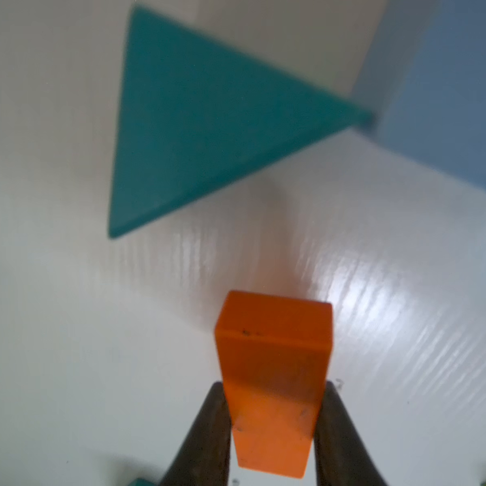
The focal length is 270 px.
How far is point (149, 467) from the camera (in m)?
0.158
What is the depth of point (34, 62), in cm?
6.8
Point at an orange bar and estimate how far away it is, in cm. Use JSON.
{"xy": [272, 333], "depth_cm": 6.5}
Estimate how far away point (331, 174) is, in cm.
7.8
